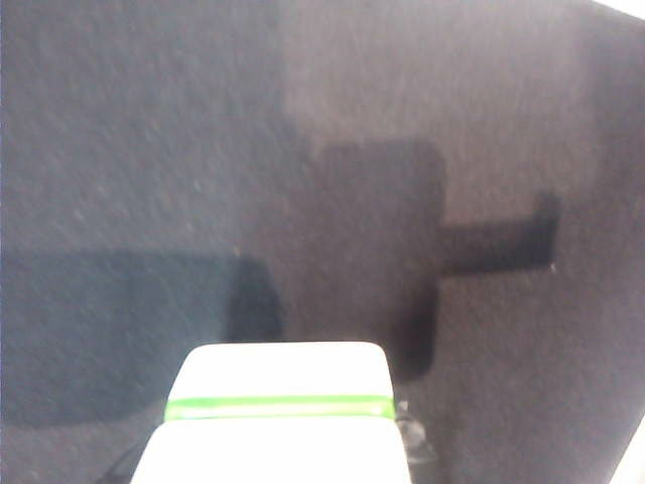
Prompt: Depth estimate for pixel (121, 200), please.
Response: 4.1 inches.

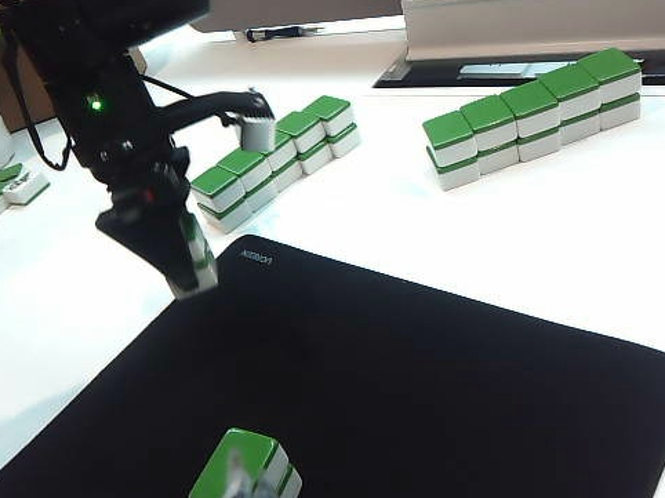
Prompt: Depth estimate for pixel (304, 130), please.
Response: 22.9 inches.

